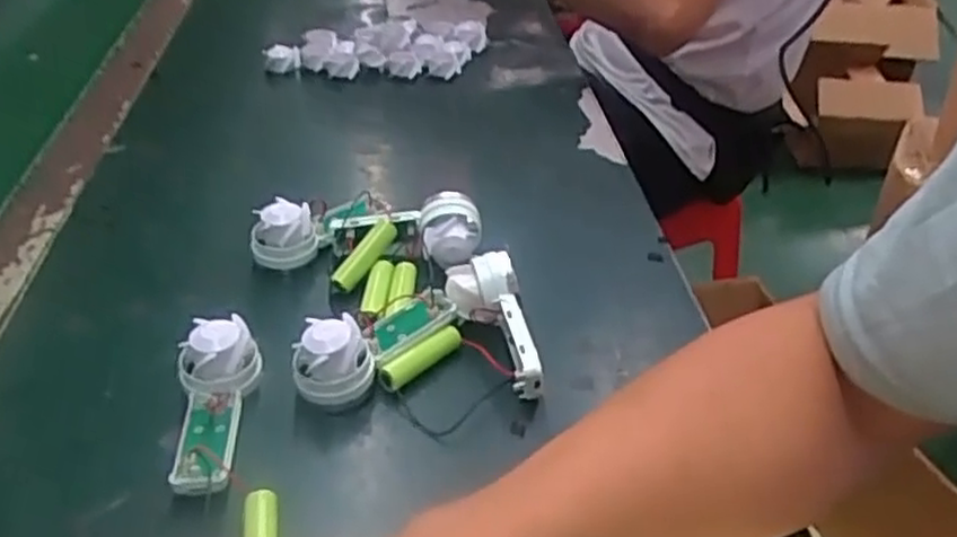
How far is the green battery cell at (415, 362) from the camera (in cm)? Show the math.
Edge pixels: (381, 384), (459, 332)
Real size ≈ 5.0 cm
Size in pixels = √((459 - 381)² + (384 - 332)²) = 94 px
Focal length ≈ 820 px
Distance = focal length × real size / size in pixels = 820 × 5.0 / 94 = 43.6 cm
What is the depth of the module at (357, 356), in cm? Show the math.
Edge pixels: (292, 356), (454, 318)
Real size ≈ 8.8 cm
Size in pixels = √((454 - 292)² + (356 - 318)²) = 166 px
Distance = focal length × real size / size in pixels = 820 × 8.8 / 166 = 43.5 cm
